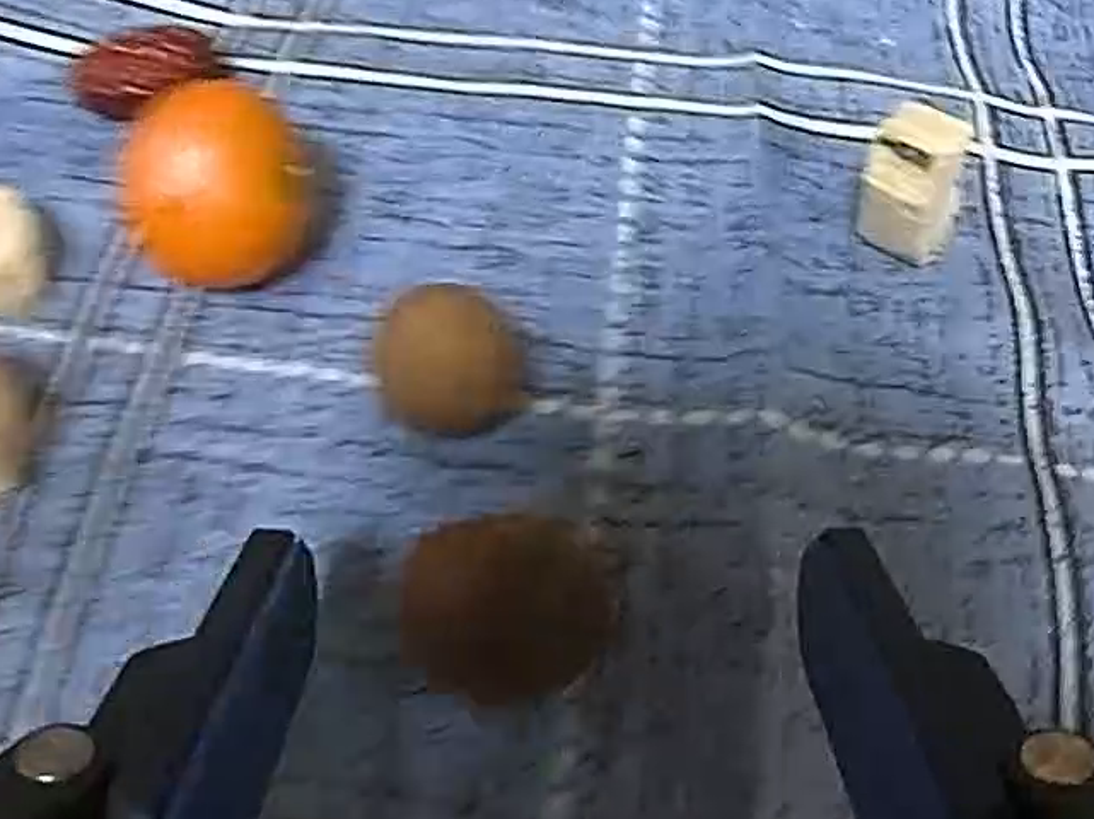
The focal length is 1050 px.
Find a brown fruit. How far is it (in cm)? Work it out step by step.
Position in the image: (511, 601)
Opposite edges: (399, 620), (615, 598)
Size in pixels = sqrt((615 - 399)**2 + (620 - 598)**2) = 217 px
Physical size ~ 2.4 cm
Distance from the camera = focal length * physical size / size in pixels = 1050 * 2.4 / 217 = 11.6 cm
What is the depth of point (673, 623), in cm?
12.5
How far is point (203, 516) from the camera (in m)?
0.134
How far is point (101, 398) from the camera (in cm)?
14.5
